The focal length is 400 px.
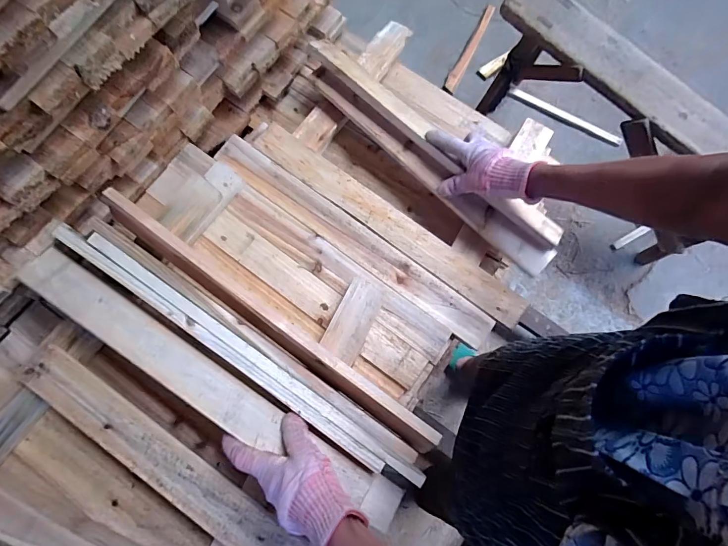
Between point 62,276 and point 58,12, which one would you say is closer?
point 58,12

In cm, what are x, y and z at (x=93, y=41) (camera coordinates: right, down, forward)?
(-29.0, -24.7, 42.5)

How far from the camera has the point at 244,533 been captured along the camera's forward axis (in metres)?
0.465

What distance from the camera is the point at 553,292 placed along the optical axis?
1360mm

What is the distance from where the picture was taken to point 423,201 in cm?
67.1

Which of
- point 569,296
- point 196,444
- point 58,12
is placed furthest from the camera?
point 569,296

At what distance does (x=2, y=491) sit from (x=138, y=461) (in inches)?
6.08

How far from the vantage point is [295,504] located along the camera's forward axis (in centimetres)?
38.9

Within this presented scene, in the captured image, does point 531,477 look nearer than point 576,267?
Yes

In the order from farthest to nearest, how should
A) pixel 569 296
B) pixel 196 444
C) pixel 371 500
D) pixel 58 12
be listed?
pixel 569 296
pixel 196 444
pixel 371 500
pixel 58 12

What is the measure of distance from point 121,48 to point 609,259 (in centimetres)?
147.9

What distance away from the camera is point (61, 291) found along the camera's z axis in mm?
488

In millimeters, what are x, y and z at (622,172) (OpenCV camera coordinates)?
(287, -111, 440)

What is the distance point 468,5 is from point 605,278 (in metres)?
1.228

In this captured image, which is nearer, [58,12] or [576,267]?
[58,12]

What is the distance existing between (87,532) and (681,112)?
144.2cm

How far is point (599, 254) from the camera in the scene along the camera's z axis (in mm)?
1382

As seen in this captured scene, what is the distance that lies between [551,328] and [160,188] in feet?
3.664

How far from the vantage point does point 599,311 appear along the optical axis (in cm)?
135.3

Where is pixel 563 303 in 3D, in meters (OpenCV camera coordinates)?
(0.684, 0.106, 1.356)

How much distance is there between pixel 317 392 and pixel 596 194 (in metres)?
0.396

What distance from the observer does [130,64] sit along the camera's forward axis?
47.7cm

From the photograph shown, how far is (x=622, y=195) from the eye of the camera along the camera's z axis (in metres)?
0.436
